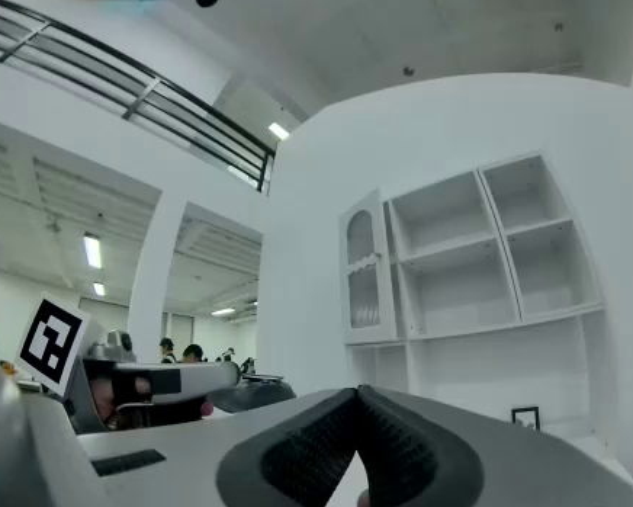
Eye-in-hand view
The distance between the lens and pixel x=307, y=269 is 166.6 cm.
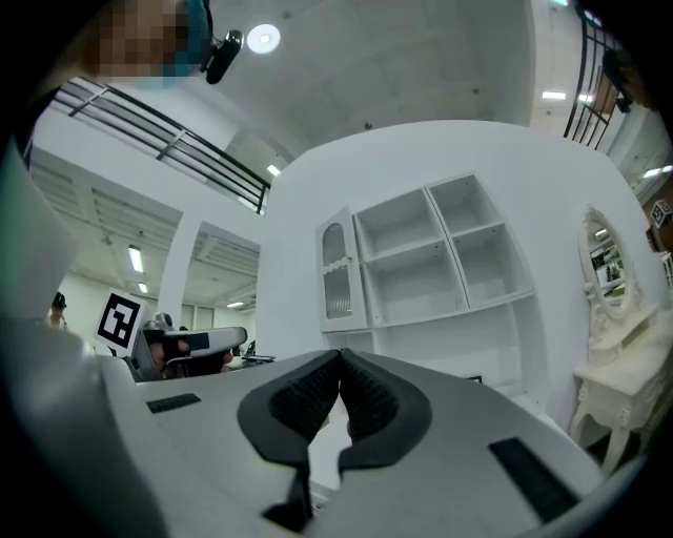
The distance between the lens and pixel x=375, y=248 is 107.0 cm.
